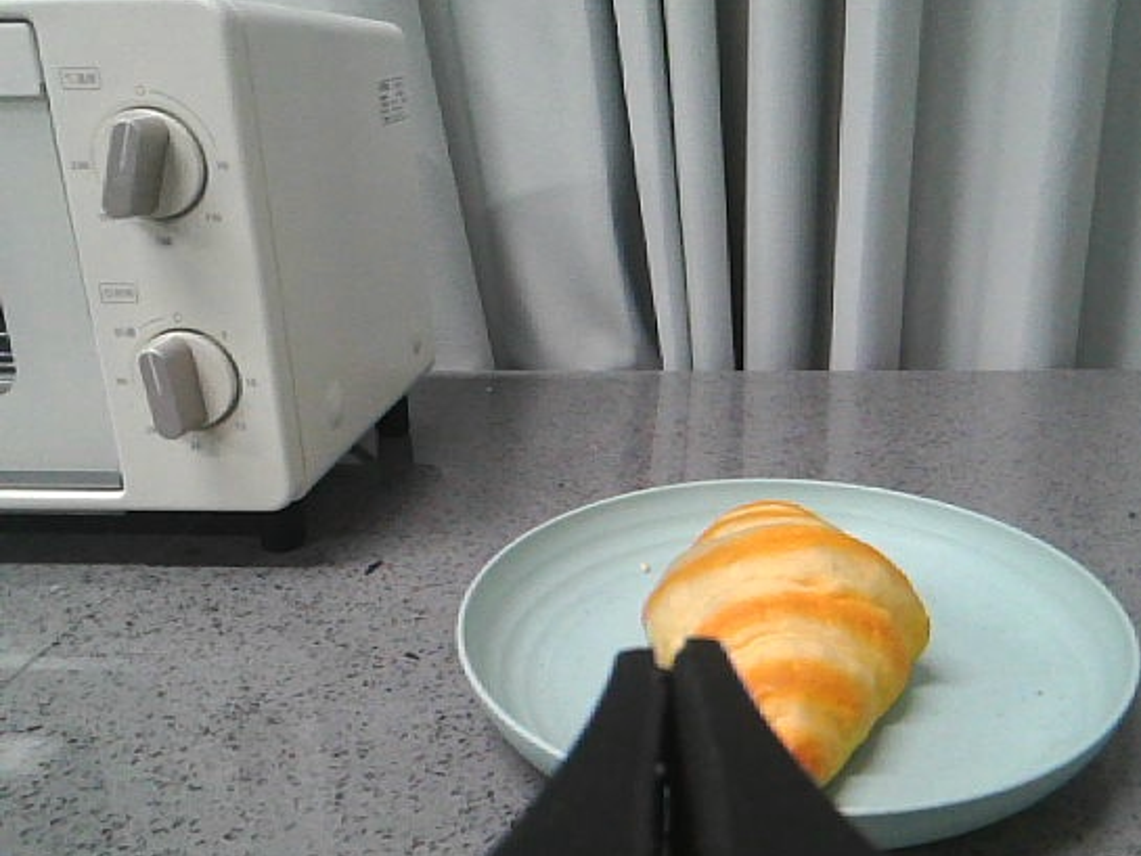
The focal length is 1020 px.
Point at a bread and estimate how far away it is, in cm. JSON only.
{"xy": [790, 626], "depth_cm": 27.4}
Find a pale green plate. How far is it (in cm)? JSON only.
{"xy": [1024, 693], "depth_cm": 30.4}
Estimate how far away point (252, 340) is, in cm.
36.1
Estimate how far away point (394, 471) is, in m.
0.497
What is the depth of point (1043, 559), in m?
0.345
